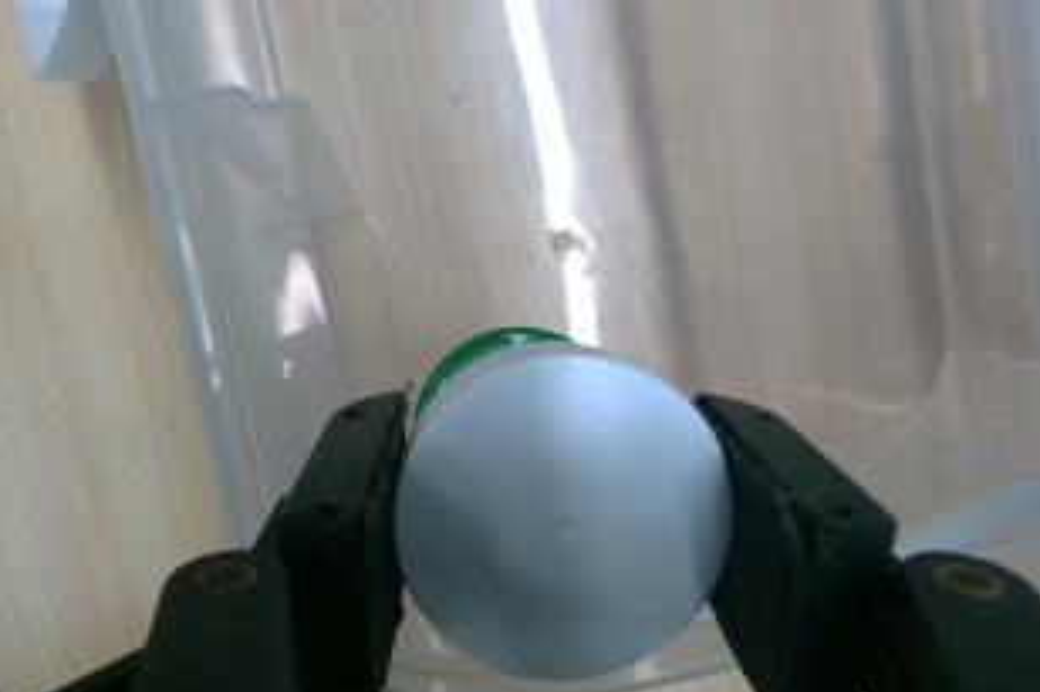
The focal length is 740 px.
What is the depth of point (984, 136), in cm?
21.2
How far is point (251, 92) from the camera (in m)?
0.20
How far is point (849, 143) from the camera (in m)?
0.21
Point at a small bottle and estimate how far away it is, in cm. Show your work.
Location: (562, 491)
Edges: (525, 677), (602, 352)
Size in pixels = √((602 - 525)² + (677 - 352)²) = 334 px
Physical size ≈ 3.9 cm
Depth = focal length · physical size / size in pixels = 740 · 3.9 / 334 = 8.6 cm
